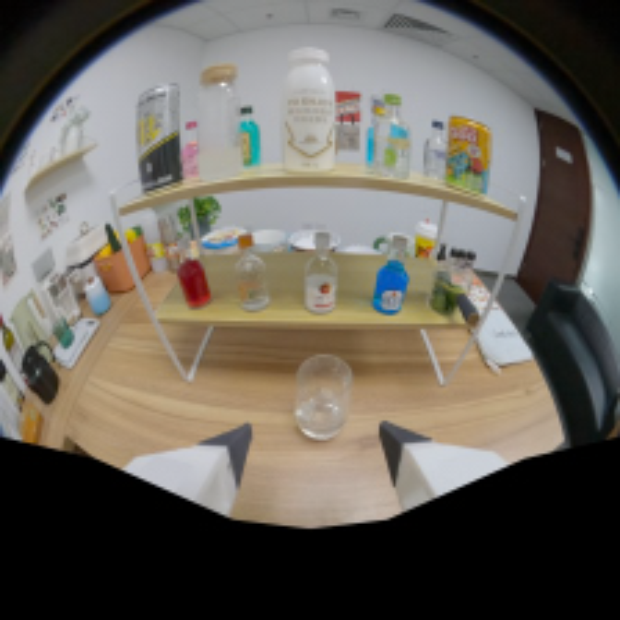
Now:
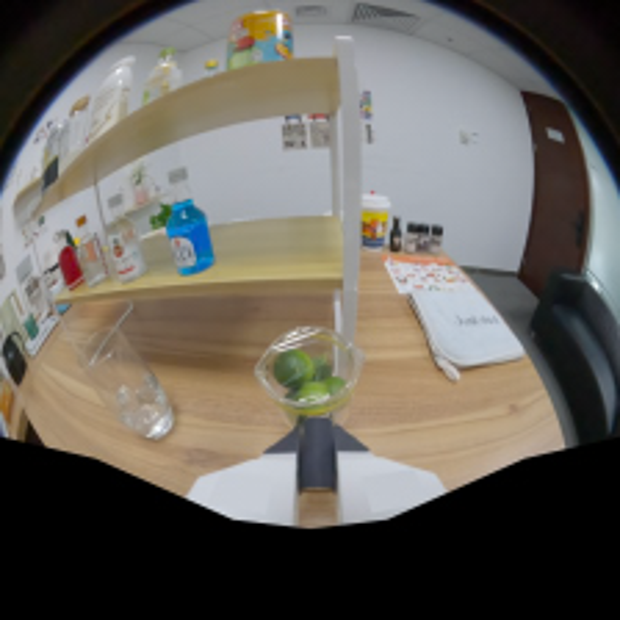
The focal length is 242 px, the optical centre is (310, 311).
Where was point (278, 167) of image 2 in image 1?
hidden
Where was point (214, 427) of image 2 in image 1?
[372, 418]
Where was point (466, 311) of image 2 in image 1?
[498, 327]
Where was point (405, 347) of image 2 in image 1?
[467, 352]
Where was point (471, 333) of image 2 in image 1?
[503, 343]
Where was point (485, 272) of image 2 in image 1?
[487, 274]
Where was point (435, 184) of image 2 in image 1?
hidden
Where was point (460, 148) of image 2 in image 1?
hidden
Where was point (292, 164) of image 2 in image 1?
hidden
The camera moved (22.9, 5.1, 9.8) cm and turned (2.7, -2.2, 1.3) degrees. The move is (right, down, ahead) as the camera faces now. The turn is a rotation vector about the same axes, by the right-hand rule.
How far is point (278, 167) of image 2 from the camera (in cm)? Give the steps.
Match in image 1: hidden, so can't triangulate
Estimated depth ≈ 166.3 cm
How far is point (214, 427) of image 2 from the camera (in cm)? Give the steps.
Match in image 1: (372, 418)
Lens distortion: too large to triangulate
Estimated depth ≈ 24.3 cm
